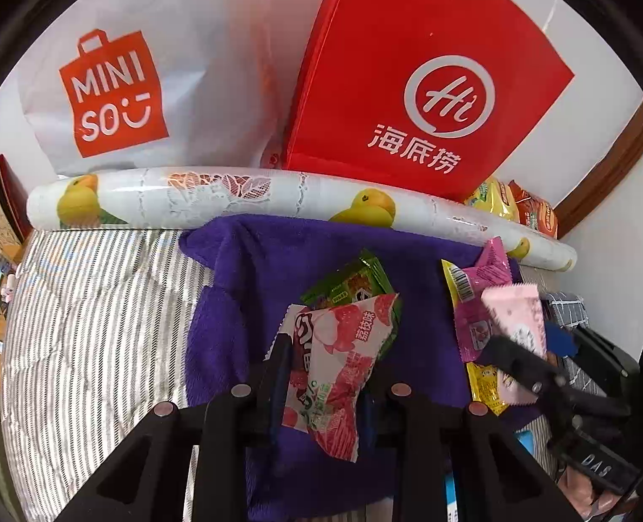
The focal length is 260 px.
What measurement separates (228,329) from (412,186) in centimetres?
22.3

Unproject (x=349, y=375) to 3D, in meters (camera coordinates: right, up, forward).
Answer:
(0.010, -0.040, 0.085)

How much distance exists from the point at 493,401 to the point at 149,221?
1.114 feet

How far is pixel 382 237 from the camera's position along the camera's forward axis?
22.0 cm

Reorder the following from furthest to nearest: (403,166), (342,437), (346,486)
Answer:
(403,166)
(346,486)
(342,437)

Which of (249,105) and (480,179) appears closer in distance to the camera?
(249,105)

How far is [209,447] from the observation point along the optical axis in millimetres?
48

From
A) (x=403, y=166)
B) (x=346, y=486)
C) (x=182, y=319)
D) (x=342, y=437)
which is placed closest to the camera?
(x=342, y=437)

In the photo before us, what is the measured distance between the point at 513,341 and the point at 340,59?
0.205 meters

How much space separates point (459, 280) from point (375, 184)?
0.120m

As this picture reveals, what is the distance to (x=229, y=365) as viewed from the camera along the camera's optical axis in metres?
0.132

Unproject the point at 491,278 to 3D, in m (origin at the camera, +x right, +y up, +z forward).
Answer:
(0.169, -0.015, 0.218)

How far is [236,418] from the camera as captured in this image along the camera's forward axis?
0.206ft

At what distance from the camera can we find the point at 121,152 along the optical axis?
0.457ft

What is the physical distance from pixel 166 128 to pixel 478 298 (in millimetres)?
293

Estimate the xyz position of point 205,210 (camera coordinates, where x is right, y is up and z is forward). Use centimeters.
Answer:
(-8.5, 3.8, 17.4)

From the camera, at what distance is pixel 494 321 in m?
0.123

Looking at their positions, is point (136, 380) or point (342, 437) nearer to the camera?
point (342, 437)

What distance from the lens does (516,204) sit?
38.2 cm

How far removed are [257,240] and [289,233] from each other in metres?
0.025

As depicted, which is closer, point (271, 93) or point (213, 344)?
point (213, 344)

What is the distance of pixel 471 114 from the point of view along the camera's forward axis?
0.560 ft

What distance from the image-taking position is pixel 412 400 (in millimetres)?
69
